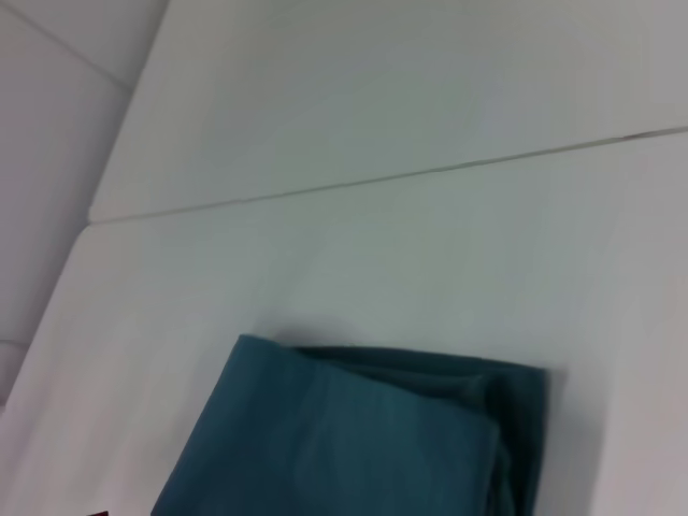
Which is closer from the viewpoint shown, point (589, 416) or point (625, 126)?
point (589, 416)

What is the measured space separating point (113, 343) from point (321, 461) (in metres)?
0.358

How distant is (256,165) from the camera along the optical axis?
2.106 feet

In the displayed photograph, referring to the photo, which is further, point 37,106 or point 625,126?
point 37,106

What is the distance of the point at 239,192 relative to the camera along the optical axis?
64.2 centimetres

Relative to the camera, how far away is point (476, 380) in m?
0.361

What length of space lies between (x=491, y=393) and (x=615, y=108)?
19.3 centimetres

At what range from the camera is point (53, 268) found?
0.857 metres

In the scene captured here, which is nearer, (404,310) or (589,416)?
(589,416)

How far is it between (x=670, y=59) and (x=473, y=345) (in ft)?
0.680

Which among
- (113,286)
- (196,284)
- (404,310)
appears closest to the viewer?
(404,310)

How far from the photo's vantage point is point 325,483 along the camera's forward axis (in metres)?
0.393

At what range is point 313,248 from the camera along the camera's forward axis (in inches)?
20.98

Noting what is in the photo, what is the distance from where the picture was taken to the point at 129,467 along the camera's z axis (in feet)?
1.866

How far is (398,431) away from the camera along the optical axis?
0.374 meters

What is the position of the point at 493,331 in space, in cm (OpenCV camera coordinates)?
(8.7, 4.2, 39.3)

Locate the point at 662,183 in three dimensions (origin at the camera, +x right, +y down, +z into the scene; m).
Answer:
(0.173, -0.043, 0.363)

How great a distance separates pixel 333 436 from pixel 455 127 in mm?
241

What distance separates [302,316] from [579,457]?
239 mm

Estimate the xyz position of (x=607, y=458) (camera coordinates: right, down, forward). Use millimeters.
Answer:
(126, 97, 322)

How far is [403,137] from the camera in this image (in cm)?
51.8

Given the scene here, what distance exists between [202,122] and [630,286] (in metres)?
0.543

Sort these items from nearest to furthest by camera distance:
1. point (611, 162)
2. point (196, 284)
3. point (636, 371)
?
point (636, 371) < point (611, 162) < point (196, 284)
